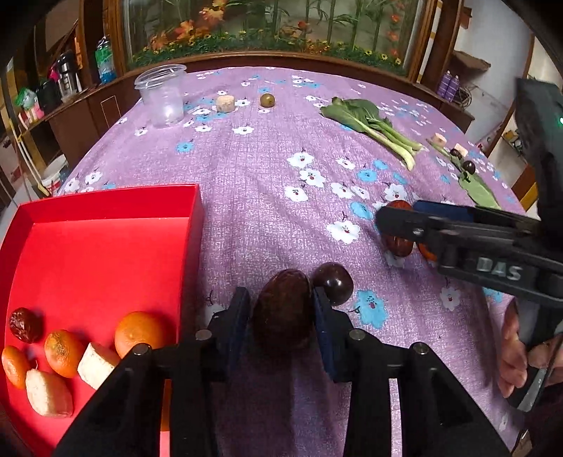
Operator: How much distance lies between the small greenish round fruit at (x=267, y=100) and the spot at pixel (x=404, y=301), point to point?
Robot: 0.32 m
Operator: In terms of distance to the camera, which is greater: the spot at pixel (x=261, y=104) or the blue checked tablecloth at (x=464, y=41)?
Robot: I don't see the blue checked tablecloth anywhere in the frame.
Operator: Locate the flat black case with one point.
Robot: This image doesn't seem to have a flat black case in it.
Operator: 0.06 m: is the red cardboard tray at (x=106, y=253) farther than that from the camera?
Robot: yes
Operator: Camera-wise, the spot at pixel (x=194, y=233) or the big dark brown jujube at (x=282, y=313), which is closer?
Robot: the big dark brown jujube at (x=282, y=313)
